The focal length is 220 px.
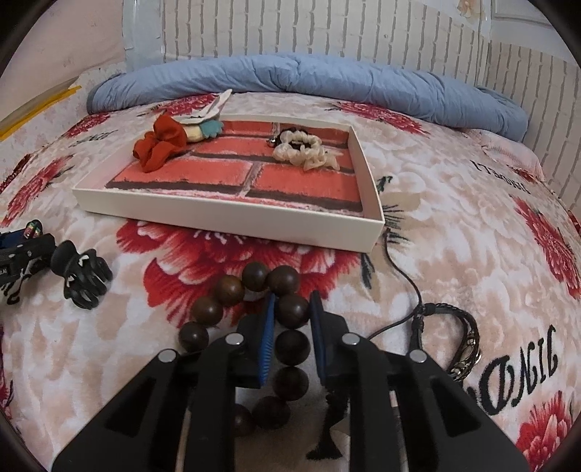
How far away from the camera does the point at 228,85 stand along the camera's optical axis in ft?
1.999

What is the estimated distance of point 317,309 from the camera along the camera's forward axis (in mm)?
101

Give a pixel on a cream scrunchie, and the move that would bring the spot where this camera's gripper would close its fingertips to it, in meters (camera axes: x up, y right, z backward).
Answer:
[305,151], offset (0.134, 0.014, -0.109)

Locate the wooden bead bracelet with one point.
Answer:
(292, 347)

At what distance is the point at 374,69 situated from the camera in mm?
590

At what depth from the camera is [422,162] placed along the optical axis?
30.8 cm

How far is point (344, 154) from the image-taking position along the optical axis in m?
0.302

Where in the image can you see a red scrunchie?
[159,145]

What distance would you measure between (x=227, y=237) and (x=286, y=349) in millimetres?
108

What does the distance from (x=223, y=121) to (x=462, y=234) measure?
1.265ft

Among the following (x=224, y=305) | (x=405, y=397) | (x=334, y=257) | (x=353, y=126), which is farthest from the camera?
(x=353, y=126)

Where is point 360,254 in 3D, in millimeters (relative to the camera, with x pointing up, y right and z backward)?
(-14, 58, -181)

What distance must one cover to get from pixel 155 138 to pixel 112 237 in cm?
15.6

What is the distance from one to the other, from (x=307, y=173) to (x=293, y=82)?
1.802 feet

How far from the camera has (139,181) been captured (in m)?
0.229

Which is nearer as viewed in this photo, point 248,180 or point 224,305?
point 224,305

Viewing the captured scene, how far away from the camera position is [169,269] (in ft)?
0.502

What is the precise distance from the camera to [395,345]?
12.4 cm

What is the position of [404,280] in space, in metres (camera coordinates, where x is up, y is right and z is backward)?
(-0.034, 0.091, -0.162)

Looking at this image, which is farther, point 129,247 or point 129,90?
point 129,90
